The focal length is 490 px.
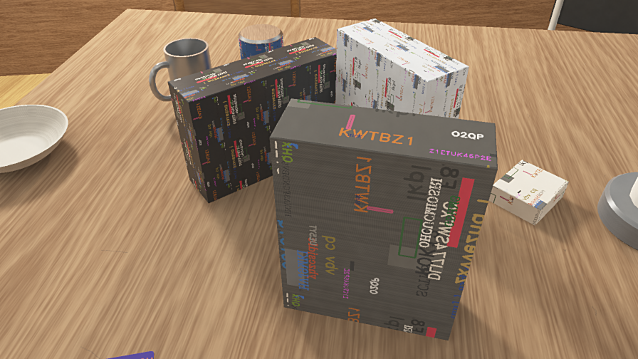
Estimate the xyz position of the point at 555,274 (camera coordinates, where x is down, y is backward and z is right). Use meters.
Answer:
(0.108, -0.564, 0.270)

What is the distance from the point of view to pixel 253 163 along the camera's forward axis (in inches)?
26.31

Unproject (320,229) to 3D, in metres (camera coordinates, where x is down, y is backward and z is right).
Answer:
(0.045, -0.441, 0.001)

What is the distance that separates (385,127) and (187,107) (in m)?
0.270

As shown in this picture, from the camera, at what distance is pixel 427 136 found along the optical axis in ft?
1.273

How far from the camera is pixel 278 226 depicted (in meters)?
0.452

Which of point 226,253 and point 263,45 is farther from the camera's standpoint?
point 263,45

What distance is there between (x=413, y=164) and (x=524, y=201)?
1.021 ft

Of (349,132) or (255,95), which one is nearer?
(349,132)

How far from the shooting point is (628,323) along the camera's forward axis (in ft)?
1.685

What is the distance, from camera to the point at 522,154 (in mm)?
738

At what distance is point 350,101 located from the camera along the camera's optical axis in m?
0.655

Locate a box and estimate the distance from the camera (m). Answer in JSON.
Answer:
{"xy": [527, 191], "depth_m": 0.632}

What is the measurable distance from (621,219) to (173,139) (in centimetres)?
62.8

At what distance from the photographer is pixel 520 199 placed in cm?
62.2

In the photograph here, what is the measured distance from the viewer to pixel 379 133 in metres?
0.391

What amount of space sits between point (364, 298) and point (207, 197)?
0.269m

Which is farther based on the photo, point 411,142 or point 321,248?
point 321,248
